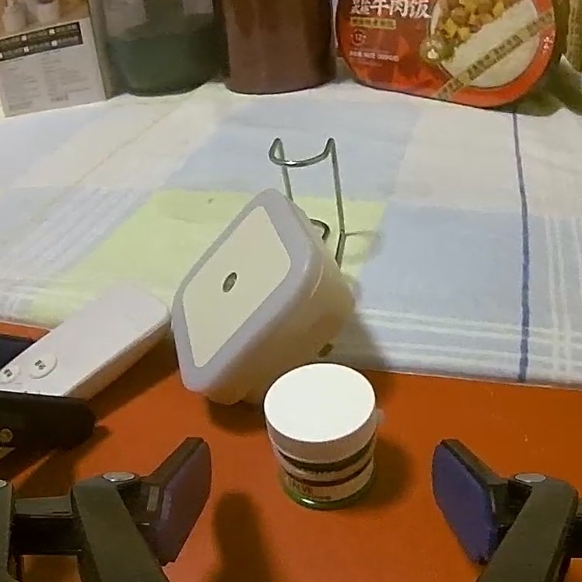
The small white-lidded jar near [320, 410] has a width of 30 millimetres.
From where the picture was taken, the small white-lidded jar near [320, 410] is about 157 millimetres away.
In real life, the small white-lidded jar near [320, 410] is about 43 millimetres long.
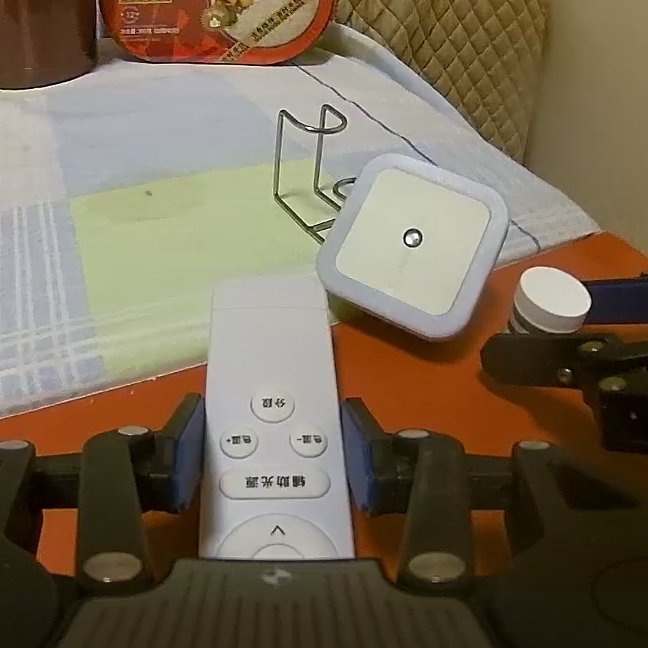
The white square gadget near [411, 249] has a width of 62 millimetres.
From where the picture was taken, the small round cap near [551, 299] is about 191 millimetres away.
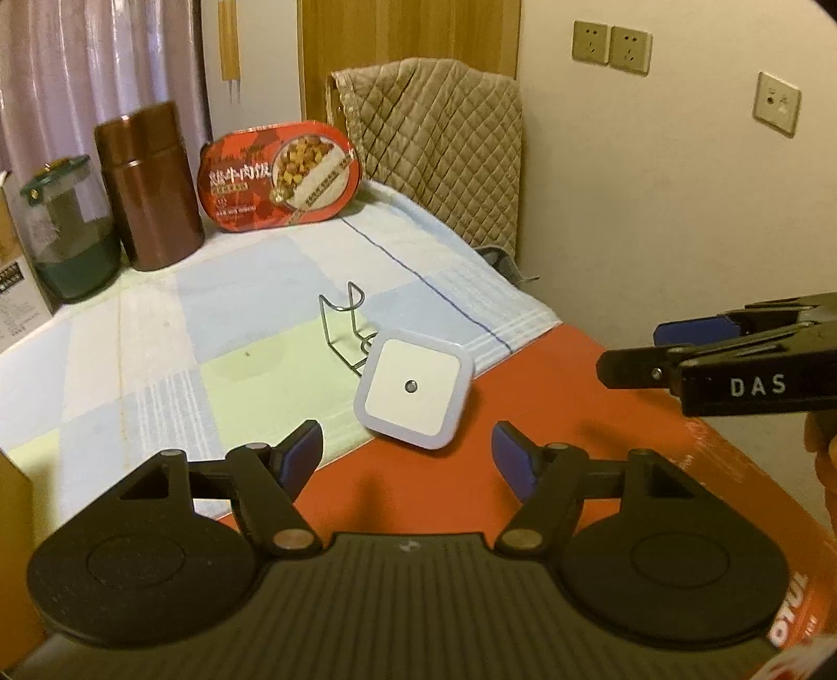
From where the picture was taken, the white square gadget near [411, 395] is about 226 millimetres away.
